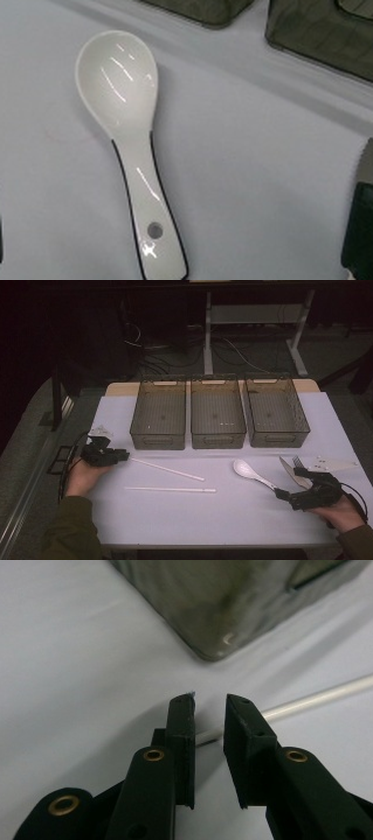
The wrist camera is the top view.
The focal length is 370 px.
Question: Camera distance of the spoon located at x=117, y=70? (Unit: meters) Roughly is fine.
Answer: Approx. 0.20 m.

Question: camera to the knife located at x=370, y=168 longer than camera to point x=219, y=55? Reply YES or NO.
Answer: NO.

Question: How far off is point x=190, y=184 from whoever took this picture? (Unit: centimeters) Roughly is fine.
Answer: Approx. 16 cm.

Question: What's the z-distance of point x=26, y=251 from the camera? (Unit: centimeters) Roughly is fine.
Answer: Approx. 14 cm.

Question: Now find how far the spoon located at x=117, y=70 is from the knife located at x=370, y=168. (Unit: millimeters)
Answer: Approx. 128 mm.

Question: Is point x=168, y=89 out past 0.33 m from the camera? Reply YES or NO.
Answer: NO.

